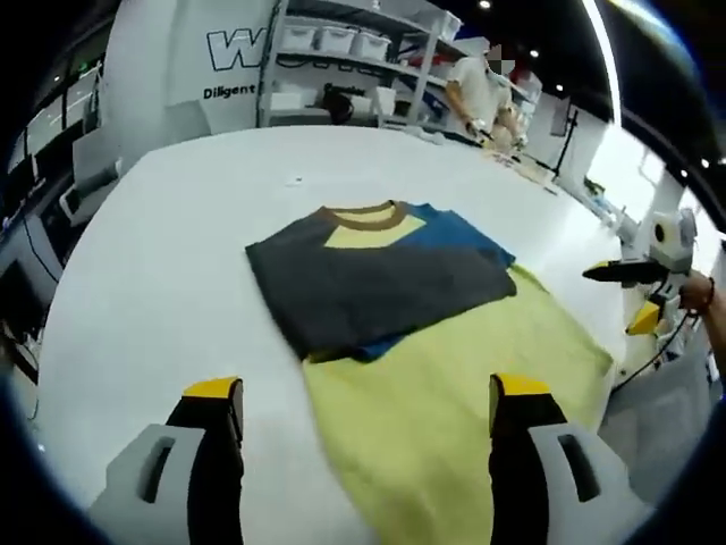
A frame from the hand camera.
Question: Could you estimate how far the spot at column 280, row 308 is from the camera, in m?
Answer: About 0.194 m.

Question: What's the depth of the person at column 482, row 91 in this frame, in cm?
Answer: About 109.6 cm.

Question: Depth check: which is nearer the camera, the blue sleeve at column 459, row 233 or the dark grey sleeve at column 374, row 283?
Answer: The dark grey sleeve.

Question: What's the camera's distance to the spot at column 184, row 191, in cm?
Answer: About 33.5 cm.

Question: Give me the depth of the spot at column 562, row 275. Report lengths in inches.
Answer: About 13.7 in.

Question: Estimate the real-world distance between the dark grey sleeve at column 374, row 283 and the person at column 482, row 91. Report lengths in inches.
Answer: About 64.2 in.

